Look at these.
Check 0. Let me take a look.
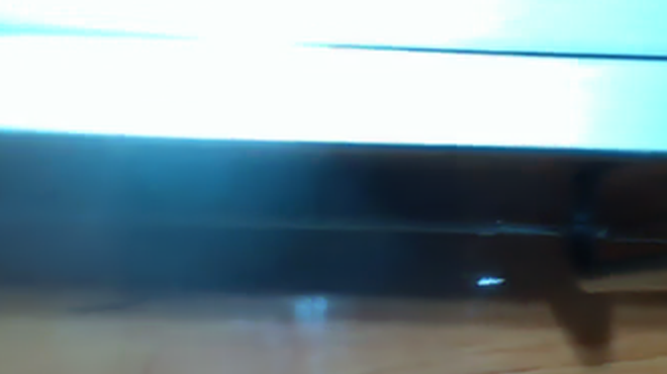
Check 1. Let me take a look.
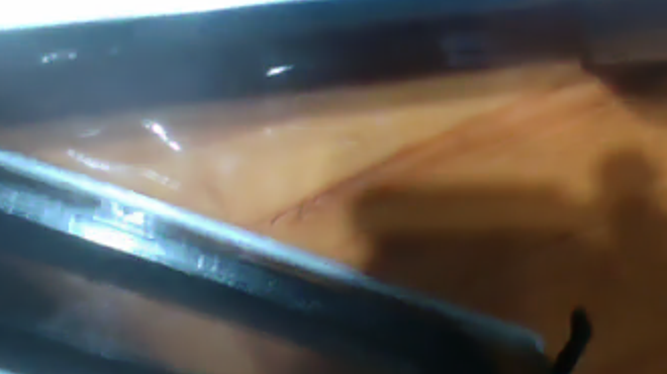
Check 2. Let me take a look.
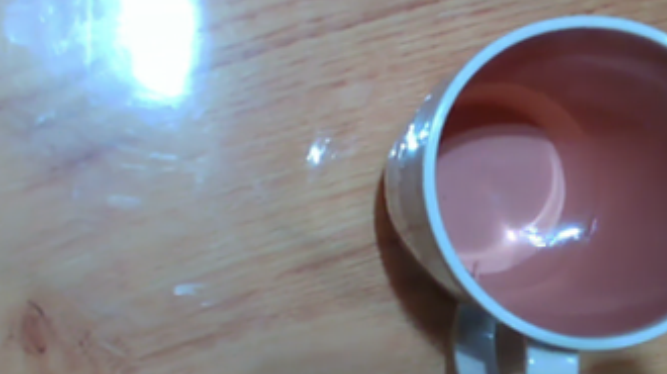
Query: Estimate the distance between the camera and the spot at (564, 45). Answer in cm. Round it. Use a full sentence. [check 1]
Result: From where the picture was taken, the spot at (564, 45) is about 45 centimetres away.
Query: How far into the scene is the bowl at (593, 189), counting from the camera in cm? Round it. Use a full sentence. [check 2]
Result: The bowl at (593, 189) has a depth from the camera of 30 centimetres.
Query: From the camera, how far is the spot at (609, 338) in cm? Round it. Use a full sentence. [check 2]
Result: The distance between the camera and the spot at (609, 338) comes out to 22 centimetres.
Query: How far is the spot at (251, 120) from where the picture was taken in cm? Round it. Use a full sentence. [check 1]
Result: From the lens, the spot at (251, 120) is about 45 centimetres away.
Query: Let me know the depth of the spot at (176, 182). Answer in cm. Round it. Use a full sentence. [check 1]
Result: From where the picture was taken, the spot at (176, 182) is about 45 centimetres away.
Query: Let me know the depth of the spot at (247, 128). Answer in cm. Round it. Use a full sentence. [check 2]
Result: From where the picture was taken, the spot at (247, 128) is about 31 centimetres away.
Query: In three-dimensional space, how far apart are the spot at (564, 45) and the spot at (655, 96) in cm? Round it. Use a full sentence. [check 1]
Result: The Euclidean distance from the spot at (564, 45) to the spot at (655, 96) measures 5 centimetres.
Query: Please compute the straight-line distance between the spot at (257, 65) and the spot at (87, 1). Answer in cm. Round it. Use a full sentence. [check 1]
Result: Going straight from the spot at (257, 65) to the spot at (87, 1) covers 27 centimetres.
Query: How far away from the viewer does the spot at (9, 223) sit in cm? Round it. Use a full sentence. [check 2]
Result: The range from the camera to the spot at (9, 223) is 30 centimetres.
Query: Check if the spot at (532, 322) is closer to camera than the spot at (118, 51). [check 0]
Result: nope
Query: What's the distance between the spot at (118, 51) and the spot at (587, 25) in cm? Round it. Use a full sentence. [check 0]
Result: Going straight from the spot at (118, 51) to the spot at (587, 25) covers 11 centimetres.
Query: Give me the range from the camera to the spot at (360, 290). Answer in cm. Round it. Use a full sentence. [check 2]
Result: Looking through the camera, the spot at (360, 290) is about 32 centimetres away.
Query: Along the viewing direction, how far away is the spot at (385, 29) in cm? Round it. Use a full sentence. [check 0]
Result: In camera coordinates, the spot at (385, 29) has a depth of 22 centimetres.
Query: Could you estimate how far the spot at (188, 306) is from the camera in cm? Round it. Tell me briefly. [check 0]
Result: The spot at (188, 306) sits 48 centimetres from the camera.
